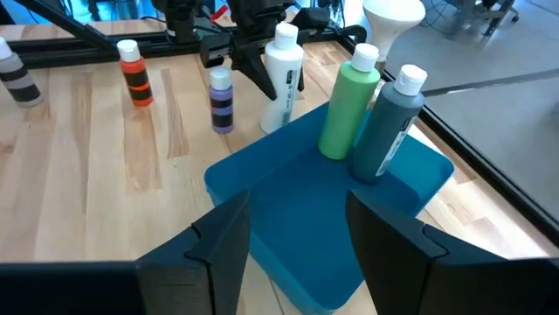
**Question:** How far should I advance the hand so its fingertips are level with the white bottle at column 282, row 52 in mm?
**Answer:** 286 millimeters

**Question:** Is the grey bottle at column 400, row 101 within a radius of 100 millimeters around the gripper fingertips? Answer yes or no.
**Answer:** No

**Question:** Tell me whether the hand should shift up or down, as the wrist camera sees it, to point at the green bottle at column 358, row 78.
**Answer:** Up

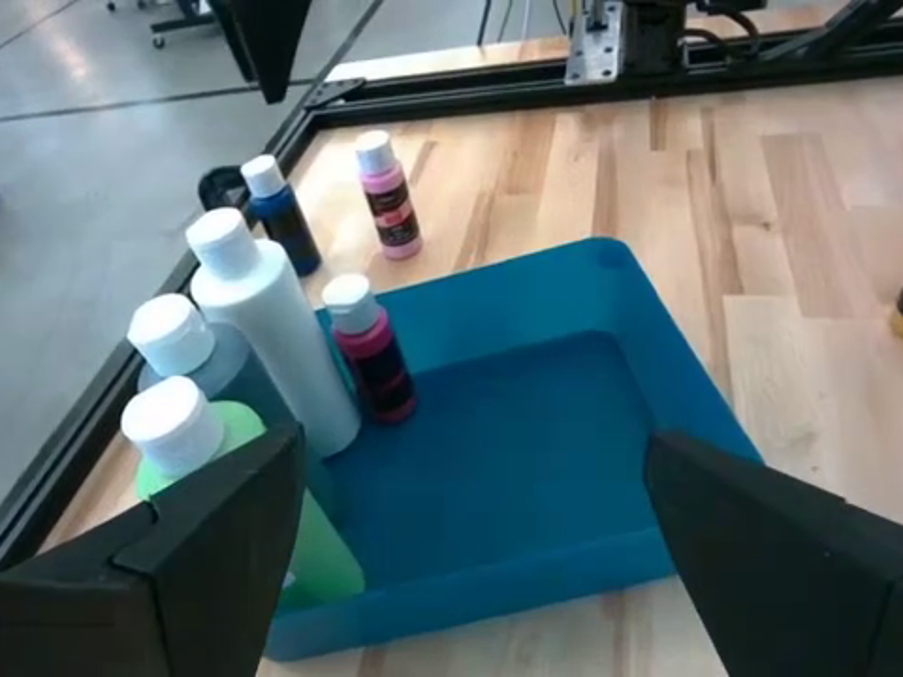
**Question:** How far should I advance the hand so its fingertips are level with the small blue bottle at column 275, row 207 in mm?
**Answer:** 381 millimeters

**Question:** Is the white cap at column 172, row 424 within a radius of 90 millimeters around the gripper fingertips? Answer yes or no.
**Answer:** No

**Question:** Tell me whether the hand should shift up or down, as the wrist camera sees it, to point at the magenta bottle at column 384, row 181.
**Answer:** Up

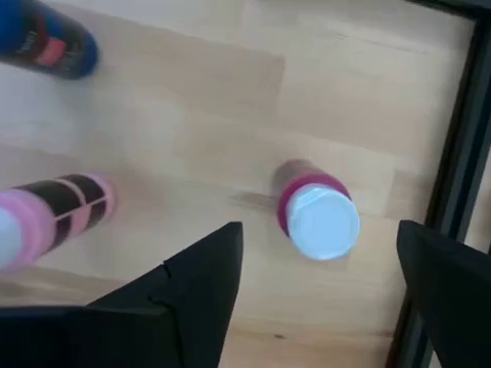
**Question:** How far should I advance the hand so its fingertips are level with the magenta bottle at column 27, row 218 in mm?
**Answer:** 25 millimeters

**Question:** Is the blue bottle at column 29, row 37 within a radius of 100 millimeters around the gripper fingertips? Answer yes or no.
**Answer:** No

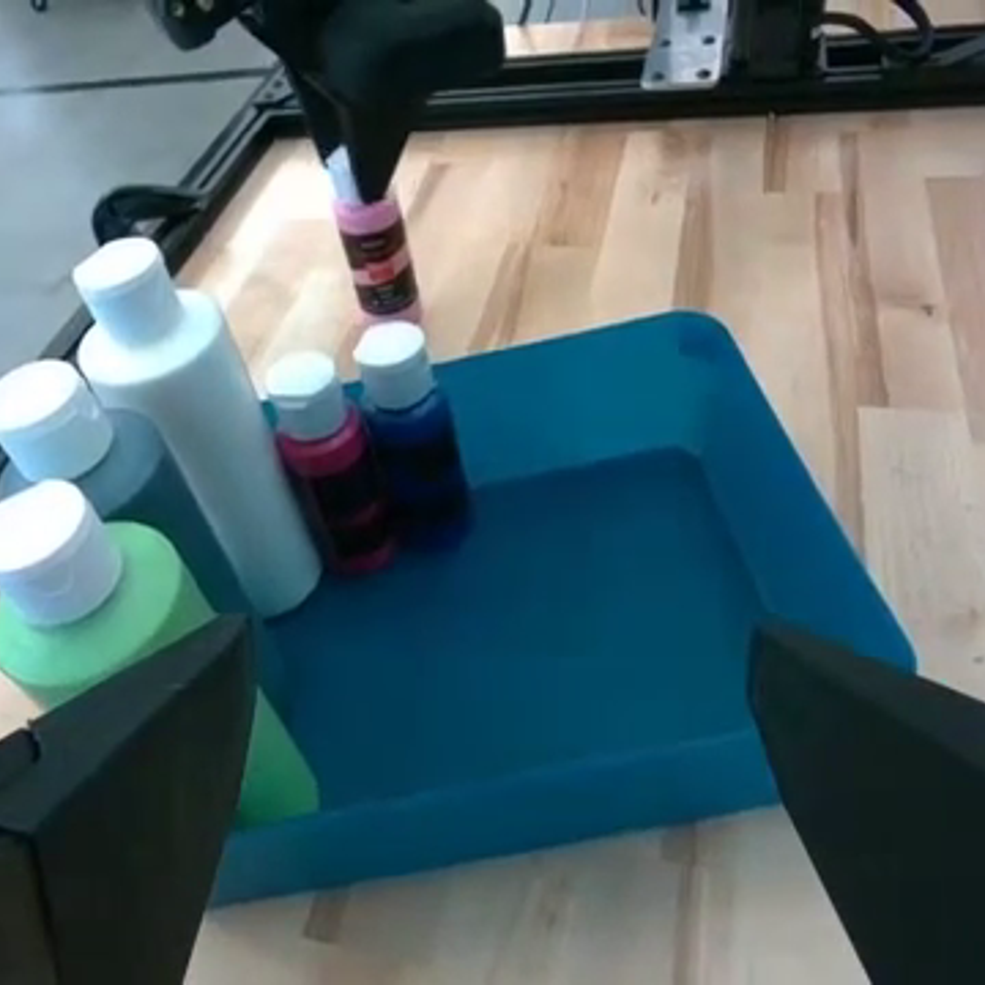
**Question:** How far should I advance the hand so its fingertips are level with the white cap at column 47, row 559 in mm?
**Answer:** 79 millimeters

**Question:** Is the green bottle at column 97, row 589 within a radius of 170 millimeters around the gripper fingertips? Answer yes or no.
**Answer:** Yes

